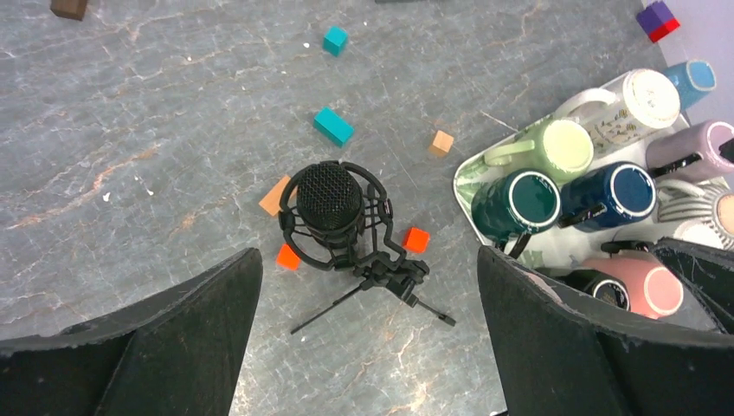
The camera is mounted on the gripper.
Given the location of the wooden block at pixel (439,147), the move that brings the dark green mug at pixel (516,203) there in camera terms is 8 cm to the left, 8 cm up and 7 cm forward.
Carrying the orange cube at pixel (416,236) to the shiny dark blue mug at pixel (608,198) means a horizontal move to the right in the frame.
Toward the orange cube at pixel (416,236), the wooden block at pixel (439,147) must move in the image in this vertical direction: down.
